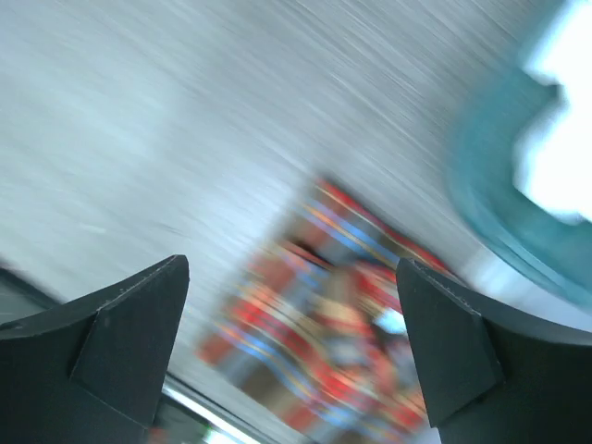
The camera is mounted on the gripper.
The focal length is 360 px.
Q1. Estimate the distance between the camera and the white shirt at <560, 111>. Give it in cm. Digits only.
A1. 33.2

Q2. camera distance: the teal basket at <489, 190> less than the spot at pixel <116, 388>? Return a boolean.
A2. false

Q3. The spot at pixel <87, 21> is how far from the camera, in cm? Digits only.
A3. 34.8

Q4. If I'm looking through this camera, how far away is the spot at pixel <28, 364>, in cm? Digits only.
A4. 6.2

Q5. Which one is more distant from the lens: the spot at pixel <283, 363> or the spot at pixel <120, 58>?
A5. spot at pixel <283, 363>

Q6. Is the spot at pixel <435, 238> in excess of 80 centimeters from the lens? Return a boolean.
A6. false

